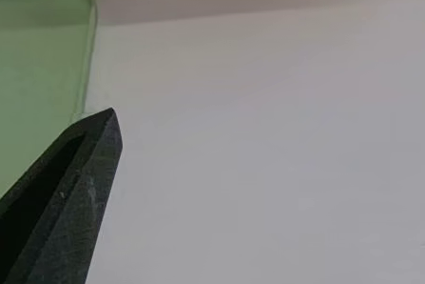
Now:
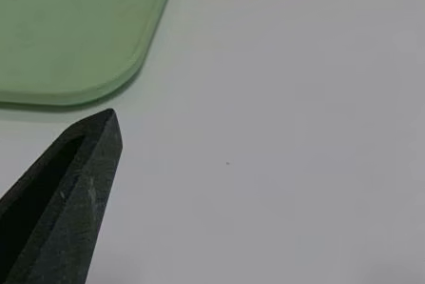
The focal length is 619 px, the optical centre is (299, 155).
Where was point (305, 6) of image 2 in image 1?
[204, 147]
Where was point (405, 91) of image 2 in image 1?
[302, 225]
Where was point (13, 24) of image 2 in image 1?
out of view
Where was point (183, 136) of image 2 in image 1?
out of view
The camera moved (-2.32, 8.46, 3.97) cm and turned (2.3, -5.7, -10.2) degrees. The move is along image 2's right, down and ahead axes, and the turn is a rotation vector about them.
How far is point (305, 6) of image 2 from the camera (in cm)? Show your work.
Match in image 1: (204, 147)
Lens distortion: small
Without the rotation = (204, 147) rotated by (-2.3, 5.7, 10.2) degrees = (267, 161)
Disparity in y = 161 - 6 = 155 px
Pixels from centre = 161 - 155 = 6 px
Depth = (focal length * move down - pixels from centre * move ahead) / disparity = (619 * 8.46 - 6 * 3.97) / 155 = (5236.74 - 23.82) / 155 = 5212.92 / 155 = 33.6 cm
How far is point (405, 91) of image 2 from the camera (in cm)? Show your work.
Match in image 1: (302, 225)
Lens distortion: small
Without the rotation = (302, 225) rotated by (-2.3, 5.7, 10.2) degrees = (349, 255)
Disparity in y = 255 - 91 = 164 px
Pixels from centre = 255 - 155 = 100 px
Depth = (focal length * move down - pixels from centre * move ahead) / disparity = (619 * 8.46 - 100 * 3.97) / 164 = (5236.74 - 397) / 164 = 4839.74 / 164 = 29.5 cm
